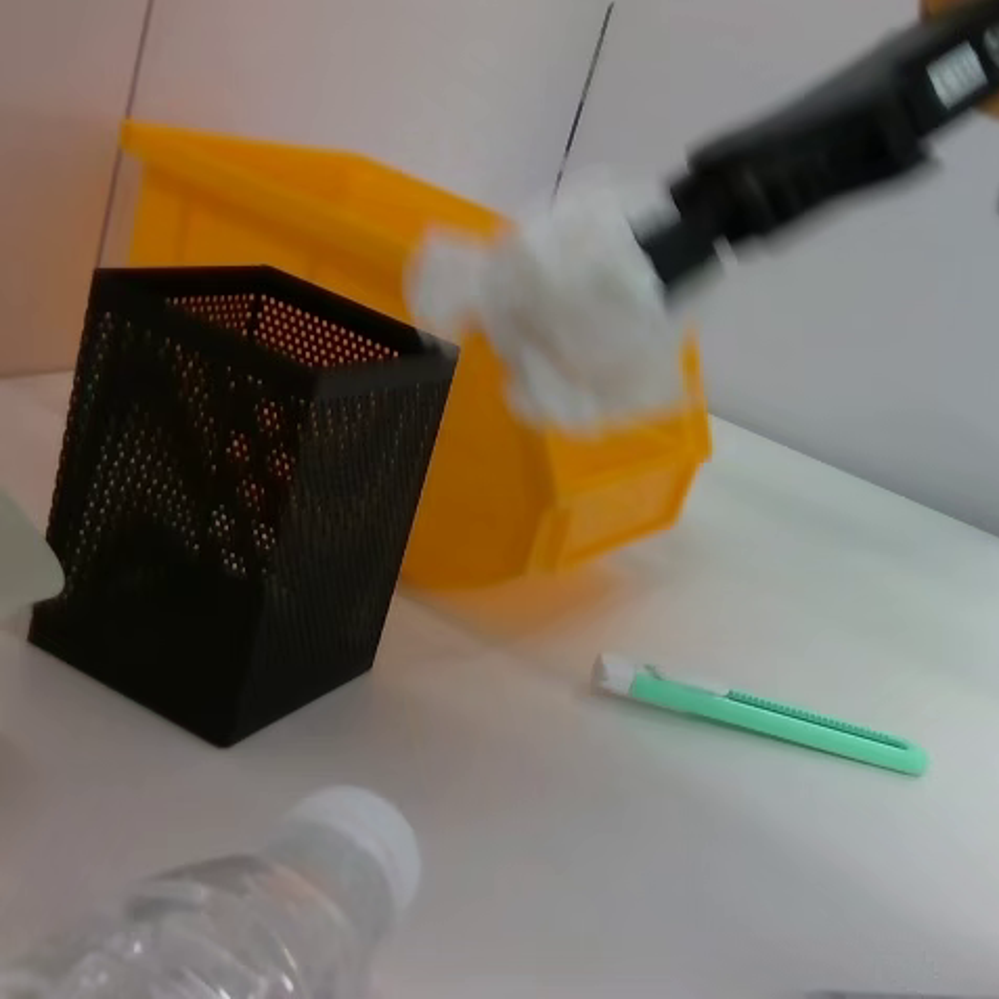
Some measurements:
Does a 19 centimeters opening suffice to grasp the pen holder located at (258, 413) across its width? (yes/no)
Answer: yes
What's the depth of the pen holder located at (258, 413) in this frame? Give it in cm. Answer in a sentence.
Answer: Seen from the camera, the pen holder located at (258, 413) lies at a depth of 31.5 centimeters.
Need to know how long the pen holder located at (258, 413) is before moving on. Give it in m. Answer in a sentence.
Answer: Physically, the pen holder located at (258, 413) is about 0.135 meters in length.
